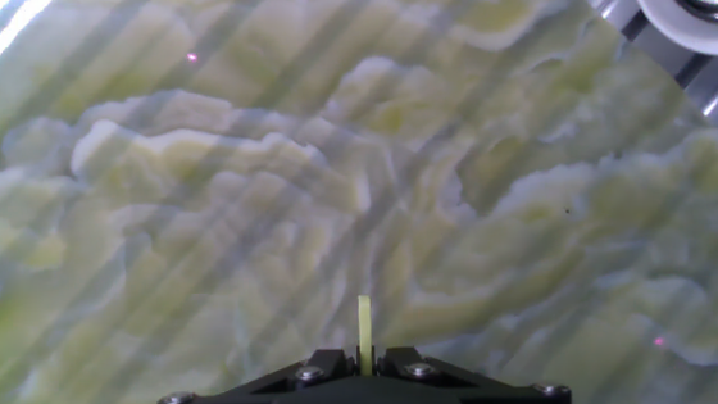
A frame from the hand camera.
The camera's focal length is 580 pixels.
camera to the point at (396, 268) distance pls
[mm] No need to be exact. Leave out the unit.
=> 308
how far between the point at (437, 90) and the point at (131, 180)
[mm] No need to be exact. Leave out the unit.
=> 164
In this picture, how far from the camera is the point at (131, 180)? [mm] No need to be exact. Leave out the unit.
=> 297
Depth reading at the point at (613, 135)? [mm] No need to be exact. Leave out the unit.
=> 313
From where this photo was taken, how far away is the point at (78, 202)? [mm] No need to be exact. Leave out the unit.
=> 296
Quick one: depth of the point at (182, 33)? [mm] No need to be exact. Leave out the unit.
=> 296
